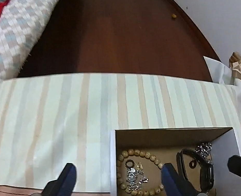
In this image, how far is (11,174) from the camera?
0.186 metres

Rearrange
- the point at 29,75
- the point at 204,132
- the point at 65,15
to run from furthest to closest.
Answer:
the point at 65,15
the point at 29,75
the point at 204,132

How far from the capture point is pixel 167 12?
1.488 metres

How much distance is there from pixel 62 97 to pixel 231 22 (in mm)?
1141

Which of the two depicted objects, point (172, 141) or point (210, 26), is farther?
point (210, 26)

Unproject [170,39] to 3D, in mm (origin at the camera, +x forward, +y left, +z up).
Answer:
(1187, -400, 485)

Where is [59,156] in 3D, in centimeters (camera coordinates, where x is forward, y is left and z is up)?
(21.3, 9.1, -8.5)

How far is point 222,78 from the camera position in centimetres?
68.6

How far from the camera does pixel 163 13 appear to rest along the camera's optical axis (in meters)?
1.459

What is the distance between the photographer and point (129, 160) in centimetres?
21.7

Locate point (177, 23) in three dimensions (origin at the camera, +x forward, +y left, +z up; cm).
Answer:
(137.5, -55.5, 75.0)

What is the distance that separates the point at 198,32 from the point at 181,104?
4.191 feet

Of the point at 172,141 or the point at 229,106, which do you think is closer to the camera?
the point at 172,141

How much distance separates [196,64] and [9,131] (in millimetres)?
1156

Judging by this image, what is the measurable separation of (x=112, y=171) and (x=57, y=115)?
0.150 meters

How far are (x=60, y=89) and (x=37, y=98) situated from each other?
47 millimetres

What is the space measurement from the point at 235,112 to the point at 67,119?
350 mm

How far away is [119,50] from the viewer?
1.042 metres

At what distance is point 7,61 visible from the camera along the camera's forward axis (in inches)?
12.87

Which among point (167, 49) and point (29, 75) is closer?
point (29, 75)

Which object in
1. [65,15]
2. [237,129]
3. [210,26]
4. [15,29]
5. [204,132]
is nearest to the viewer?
[204,132]

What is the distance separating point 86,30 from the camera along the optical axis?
115.7 centimetres

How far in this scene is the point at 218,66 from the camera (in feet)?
2.445
